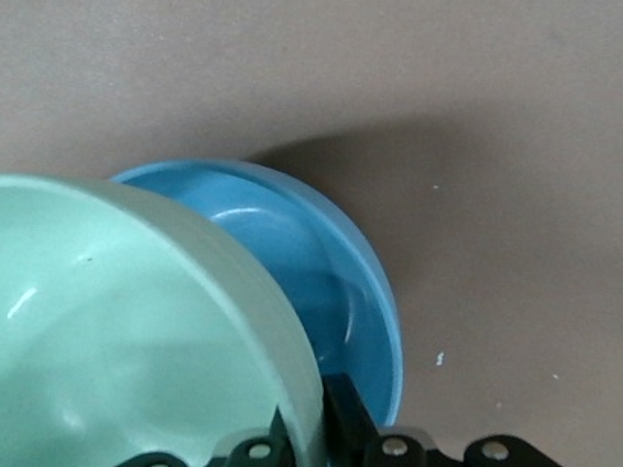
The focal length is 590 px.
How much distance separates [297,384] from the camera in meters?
0.132

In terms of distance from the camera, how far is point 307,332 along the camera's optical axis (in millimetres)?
218

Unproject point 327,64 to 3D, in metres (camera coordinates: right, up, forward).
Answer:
(0.006, 0.061, 0.211)

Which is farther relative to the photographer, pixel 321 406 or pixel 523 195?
pixel 523 195

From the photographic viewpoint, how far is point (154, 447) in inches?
7.46

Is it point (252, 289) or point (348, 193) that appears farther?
point (348, 193)

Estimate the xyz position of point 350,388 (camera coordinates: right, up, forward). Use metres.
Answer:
(0.010, -0.039, 0.150)

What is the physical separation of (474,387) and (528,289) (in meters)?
0.046

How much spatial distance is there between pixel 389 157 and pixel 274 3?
70mm

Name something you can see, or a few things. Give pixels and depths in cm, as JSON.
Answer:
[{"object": "green bowl", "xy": [58, 353], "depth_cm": 18.5}, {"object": "blue bowl", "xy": [338, 279], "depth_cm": 20.9}]

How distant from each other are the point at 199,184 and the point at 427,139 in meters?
0.082

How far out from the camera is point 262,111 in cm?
22.4

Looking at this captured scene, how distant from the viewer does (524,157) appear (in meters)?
0.199

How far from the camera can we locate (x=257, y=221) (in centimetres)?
21.4

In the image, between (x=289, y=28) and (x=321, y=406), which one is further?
(x=289, y=28)

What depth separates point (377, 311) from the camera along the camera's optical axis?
0.201 m

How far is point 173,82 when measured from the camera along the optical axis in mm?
232

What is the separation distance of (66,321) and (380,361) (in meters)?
0.099
